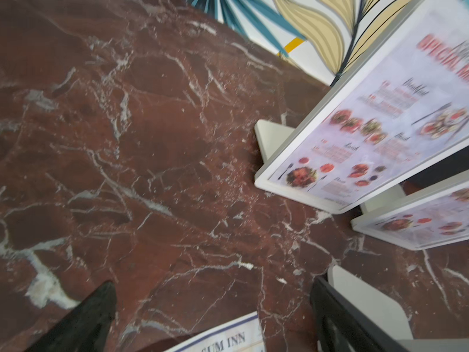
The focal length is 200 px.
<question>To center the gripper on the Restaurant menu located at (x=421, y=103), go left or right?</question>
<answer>Right.</answer>
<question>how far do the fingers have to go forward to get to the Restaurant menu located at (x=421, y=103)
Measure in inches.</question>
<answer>5.0 in.</answer>
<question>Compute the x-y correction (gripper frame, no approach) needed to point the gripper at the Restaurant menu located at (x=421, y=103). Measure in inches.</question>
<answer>7.5 in to the right, then 2.4 in up.</answer>
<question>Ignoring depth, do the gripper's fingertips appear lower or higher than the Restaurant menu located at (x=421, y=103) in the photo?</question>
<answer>Lower.</answer>
